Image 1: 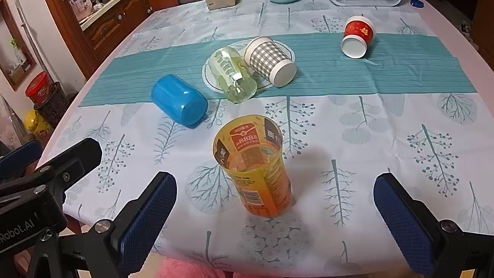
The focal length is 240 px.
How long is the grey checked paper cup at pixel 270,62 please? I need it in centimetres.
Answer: 13.0
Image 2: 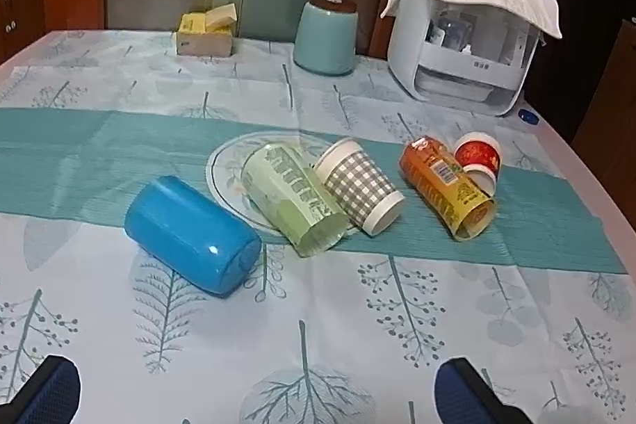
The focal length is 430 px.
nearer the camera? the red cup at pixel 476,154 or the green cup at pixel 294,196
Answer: green cup
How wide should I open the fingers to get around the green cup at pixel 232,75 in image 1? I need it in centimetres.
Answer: 8.2
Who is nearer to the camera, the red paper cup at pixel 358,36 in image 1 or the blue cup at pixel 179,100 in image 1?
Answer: blue cup
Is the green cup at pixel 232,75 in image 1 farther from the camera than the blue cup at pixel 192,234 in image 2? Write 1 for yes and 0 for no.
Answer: 1
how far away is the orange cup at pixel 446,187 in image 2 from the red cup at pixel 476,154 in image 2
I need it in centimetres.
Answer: 12.0
